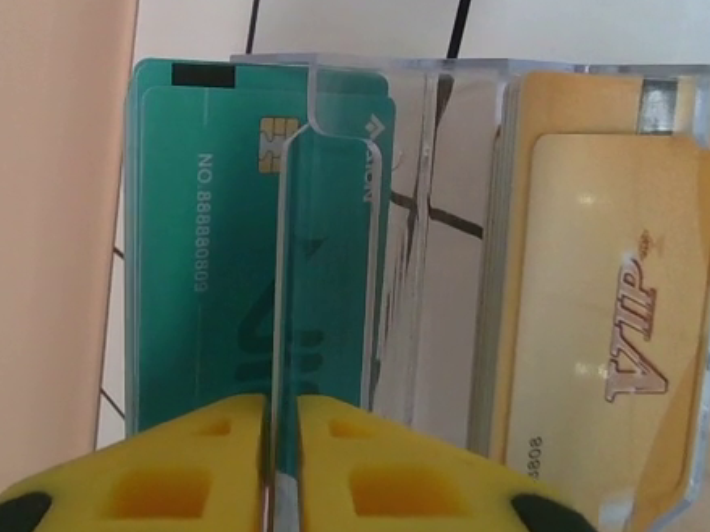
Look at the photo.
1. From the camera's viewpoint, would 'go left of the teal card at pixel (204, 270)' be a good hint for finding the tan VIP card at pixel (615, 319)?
no
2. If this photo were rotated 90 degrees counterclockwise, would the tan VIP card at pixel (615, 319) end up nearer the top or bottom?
top
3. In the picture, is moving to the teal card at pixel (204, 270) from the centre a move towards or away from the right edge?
away from
